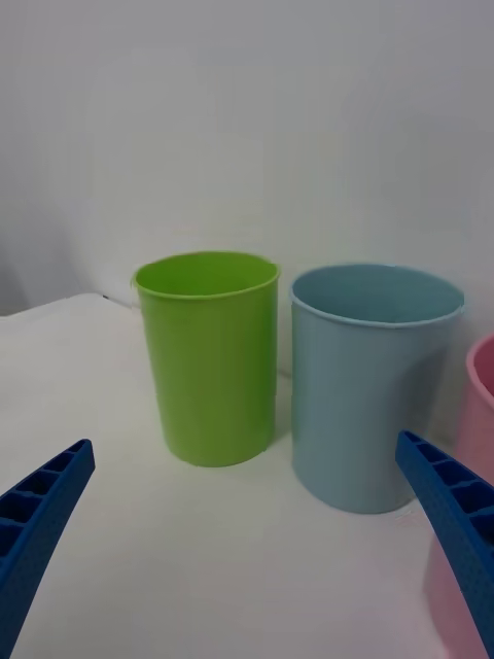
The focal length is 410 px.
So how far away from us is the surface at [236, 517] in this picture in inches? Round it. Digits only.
17
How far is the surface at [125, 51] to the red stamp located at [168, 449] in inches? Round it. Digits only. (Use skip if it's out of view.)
skip
